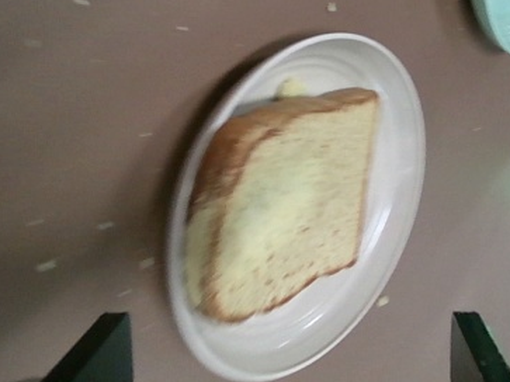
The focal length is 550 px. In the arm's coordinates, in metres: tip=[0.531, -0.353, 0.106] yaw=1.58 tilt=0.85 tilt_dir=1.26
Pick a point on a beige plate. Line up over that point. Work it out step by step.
Beige plate: pixel (401, 141)
Going straight down, the gripper lands at: (105, 202)
Offset right in the picture ≈ 0.206 m
Offset up in the picture ≈ -0.028 m (measured in the arm's xy plane; from this camera angle, the point appears above the landing spot)
Picture right, in the arm's axes = (cos(yaw), sin(yaw)) = (cos(1.58), sin(1.58)) = (-0.009, 1.000)
Picture up, in the arm's axes = (-sin(yaw), cos(yaw)) = (-1.000, -0.009)
Move = offset right × picture right + offset up × picture up = 0.206 × (-0.009, 1.000) + (-0.028) × (-1.000, -0.009) = (0.026, 0.206) m
New position = tip + move = (0.531, -0.353) + (0.026, 0.206) = (0.557, -0.147) m
Distance to move = √(0.026² + 0.206²) = 0.208 m
Lined up to begin with (within 0.02 m)? 0.208 ≥ 0.02, so no
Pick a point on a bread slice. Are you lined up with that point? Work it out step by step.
Bread slice: pixel (280, 205)
Going straight down, the gripper lands at: (105, 202)
Offset right in the picture ≈ 0.074 m
Offset up in the picture ≈ -0.020 m
Picture right, in the arm's axes = (cos(yaw), sin(yaw)) = (cos(1.58), sin(1.58)) = (-0.009, 1.000)
Picture up, in the arm's axes = (-sin(yaw), cos(yaw)) = (-1.000, -0.009)
Move = offset right × picture right + offset up × picture up = 0.074 × (-0.009, 1.000) + (-0.020) × (-1.000, -0.009) = (0.019, 0.074) m
New position = tip + move = (0.531, -0.353) + (0.019, 0.074) = (0.550, -0.279) m
Distance to move = √(0.019² + 0.074²) = 0.076 m
Lined up (within 0.02 m)? 0.076 ≥ 0.02, so no
